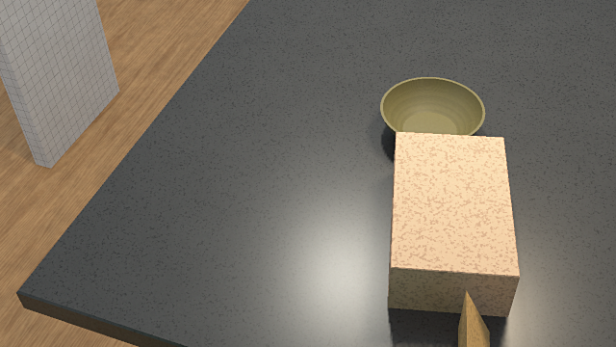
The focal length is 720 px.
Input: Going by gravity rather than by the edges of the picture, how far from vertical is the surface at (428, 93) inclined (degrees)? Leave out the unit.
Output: 35
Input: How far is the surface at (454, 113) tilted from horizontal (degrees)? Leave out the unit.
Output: 39
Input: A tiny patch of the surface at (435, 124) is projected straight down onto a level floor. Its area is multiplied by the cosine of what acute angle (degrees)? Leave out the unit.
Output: 0
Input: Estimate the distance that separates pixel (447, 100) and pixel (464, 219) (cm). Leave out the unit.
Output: 23.9
